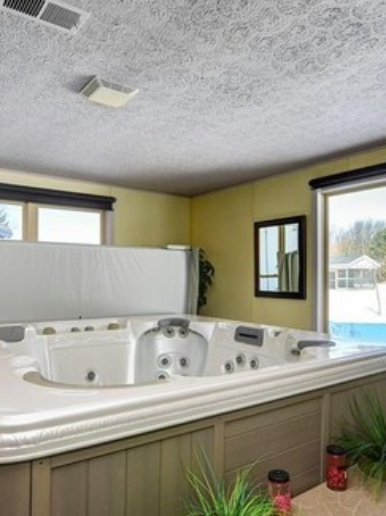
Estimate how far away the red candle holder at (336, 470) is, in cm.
174.6
